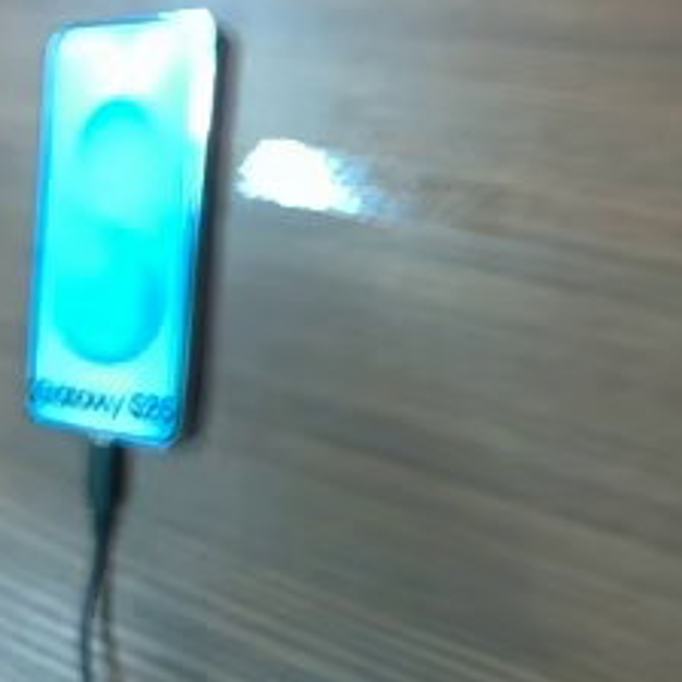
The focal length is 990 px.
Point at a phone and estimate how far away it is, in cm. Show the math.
Position in the image: (132, 68)
Edge pixels: (104, 436), (136, 20)
Apparent size = sqrt((136 - 104)**2 + (436 - 20)**2) = 417 px
True size ~ 14.5 cm
Depth = focal length * true size / apparent size = 990 * 14.5 / 417 = 34.4 cm
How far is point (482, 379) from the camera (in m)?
0.30
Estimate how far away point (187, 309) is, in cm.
33.4
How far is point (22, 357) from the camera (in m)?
0.38
